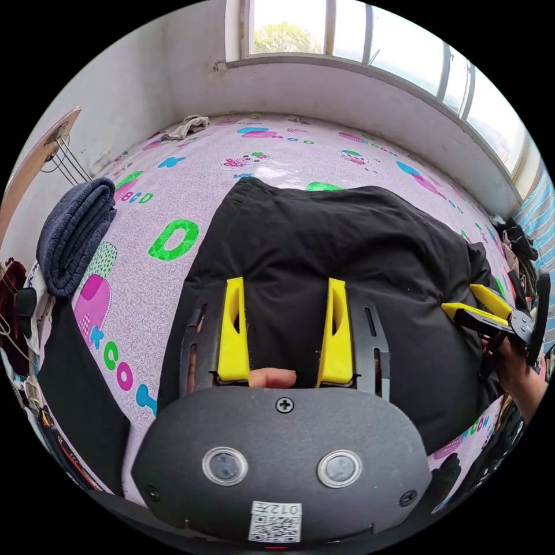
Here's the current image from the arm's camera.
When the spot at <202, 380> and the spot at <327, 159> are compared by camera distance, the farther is the spot at <327, 159>.
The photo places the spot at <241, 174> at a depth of 12.5 inches.
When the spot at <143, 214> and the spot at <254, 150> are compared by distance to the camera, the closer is the spot at <143, 214>.
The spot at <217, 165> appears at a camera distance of 13.6 inches.
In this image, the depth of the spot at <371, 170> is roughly 14.9 inches.
